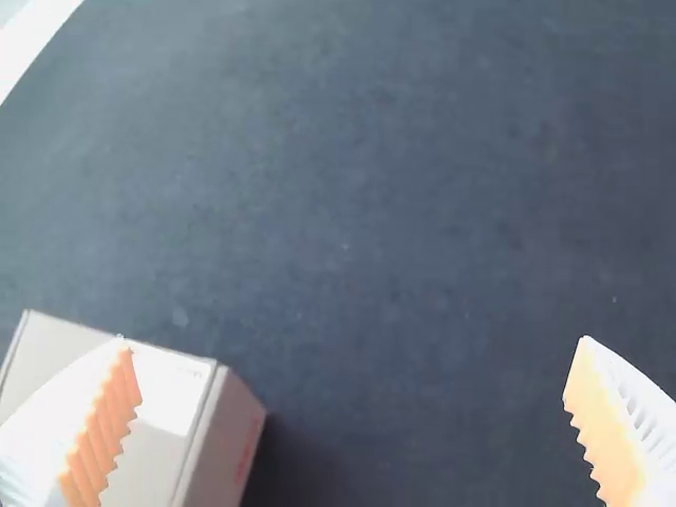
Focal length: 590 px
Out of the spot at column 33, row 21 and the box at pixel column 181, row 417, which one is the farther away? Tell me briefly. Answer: The spot at column 33, row 21 is more distant.
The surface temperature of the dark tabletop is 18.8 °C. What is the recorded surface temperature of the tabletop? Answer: 18.8 °C
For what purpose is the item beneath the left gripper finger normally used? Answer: It is a box, which is normally used to hold, store or ship goods.
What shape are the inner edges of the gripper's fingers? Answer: The inner edges are serrated, with a row of ridges resembling teeth.
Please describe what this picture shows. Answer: The picture shows a dark, flat surface viewed from between two pale, ridged gripper fingers, with a whitish box at the lower left.
